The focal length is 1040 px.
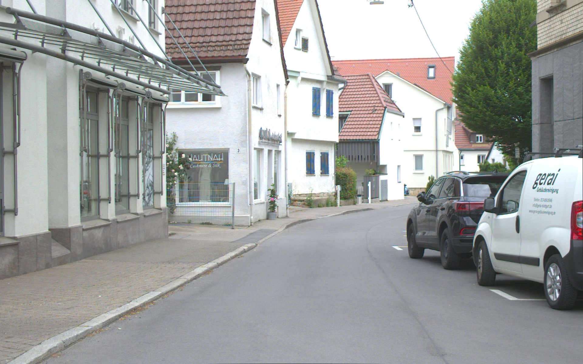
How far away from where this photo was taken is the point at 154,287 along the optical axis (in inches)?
541

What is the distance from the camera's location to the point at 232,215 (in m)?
31.0

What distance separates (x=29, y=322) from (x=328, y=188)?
130ft

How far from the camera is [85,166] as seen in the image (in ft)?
57.2

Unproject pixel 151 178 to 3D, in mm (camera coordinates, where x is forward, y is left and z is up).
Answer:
(22331, 2955, -9)

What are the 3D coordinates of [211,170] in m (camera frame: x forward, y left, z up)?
(32.04, 2.41, 0.23)

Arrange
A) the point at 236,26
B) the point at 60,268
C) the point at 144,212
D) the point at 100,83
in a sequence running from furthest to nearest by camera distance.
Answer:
1. the point at 236,26
2. the point at 144,212
3. the point at 100,83
4. the point at 60,268

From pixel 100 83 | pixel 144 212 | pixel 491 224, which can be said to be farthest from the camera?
pixel 144 212

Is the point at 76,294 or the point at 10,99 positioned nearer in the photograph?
the point at 76,294

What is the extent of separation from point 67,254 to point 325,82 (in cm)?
3325

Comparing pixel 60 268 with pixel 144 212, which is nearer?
pixel 60 268

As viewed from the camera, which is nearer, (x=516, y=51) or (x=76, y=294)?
(x=76, y=294)

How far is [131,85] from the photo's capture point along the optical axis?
20.4 meters

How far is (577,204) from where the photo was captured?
1110cm

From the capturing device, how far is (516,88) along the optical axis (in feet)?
147

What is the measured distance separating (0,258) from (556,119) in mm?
13107

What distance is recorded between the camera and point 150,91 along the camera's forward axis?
73.3ft

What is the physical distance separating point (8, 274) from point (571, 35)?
12627 millimetres

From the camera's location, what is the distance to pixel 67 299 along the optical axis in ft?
40.2

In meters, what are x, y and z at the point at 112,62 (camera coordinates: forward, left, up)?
(17.27, 2.94, 1.91)

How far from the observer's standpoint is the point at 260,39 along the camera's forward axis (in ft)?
105

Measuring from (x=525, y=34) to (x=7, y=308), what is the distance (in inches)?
1473

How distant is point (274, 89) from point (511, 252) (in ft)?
71.7
